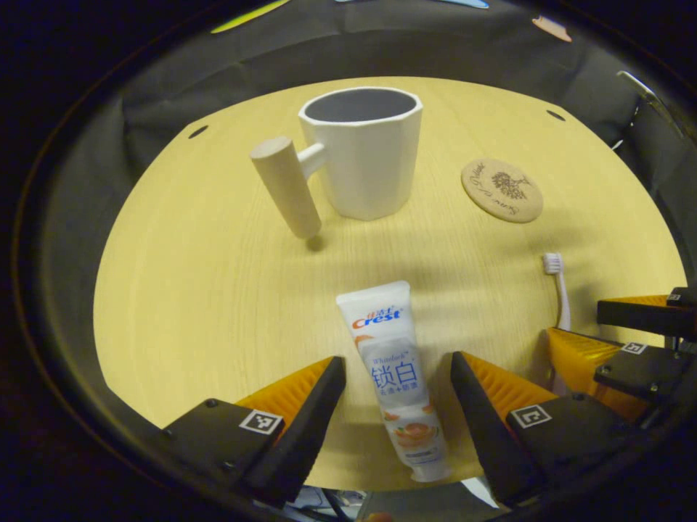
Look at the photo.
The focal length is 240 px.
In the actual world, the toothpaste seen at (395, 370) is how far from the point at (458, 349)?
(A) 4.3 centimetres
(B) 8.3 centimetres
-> (A)
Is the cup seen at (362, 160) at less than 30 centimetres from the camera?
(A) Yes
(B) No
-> (A)
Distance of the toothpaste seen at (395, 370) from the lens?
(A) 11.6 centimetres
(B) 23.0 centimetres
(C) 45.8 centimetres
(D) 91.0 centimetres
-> (A)
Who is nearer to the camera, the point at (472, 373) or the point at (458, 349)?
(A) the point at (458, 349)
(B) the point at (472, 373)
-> (B)
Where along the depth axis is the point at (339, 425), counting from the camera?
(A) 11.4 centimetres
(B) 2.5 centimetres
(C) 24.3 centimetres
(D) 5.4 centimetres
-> (A)
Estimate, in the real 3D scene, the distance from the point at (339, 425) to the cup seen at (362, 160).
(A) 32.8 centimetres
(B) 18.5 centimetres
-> (B)
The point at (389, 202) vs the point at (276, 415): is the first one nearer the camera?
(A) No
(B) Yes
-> (A)
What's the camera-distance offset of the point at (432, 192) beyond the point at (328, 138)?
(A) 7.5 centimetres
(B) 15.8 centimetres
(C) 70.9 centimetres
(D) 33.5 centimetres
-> (A)
